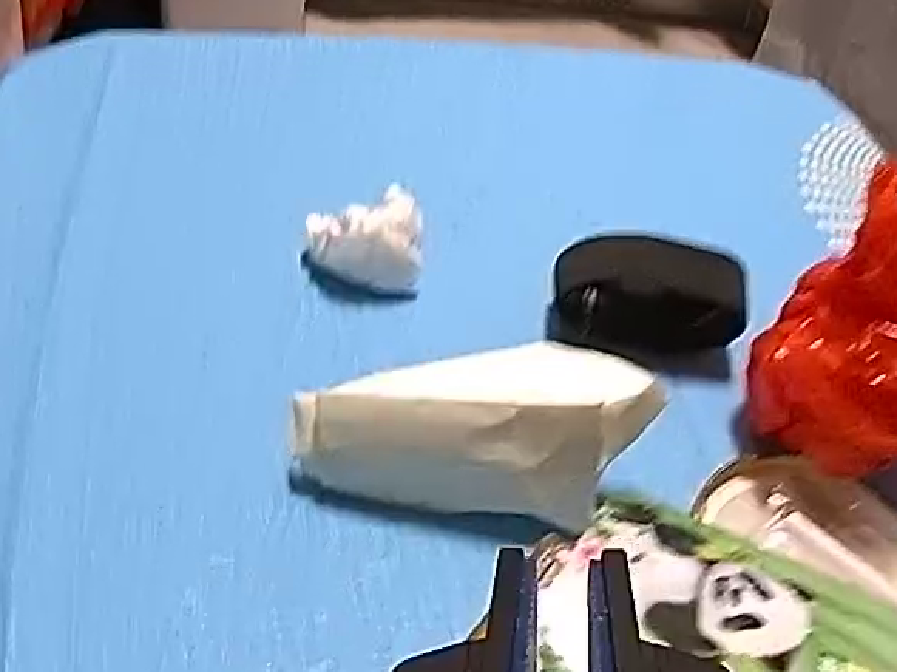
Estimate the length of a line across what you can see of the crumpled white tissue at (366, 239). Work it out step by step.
Real size ≈ 4.2 cm
Endpoints: (305, 236), (422, 242)
Apparent size = √((422 - 305)² + (242 - 236)²) = 117 px
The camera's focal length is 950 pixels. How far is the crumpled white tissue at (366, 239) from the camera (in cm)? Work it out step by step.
Depth = focal length · real size / apparent size = 950 · 4.2 / 117 = 34.1 cm
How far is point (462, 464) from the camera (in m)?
0.254
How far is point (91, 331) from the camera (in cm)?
29.2
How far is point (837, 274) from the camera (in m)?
0.281
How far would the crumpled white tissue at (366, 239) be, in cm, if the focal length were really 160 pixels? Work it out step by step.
Depth = focal length · real size / apparent size = 160 · 4.2 / 117 = 5.7 cm
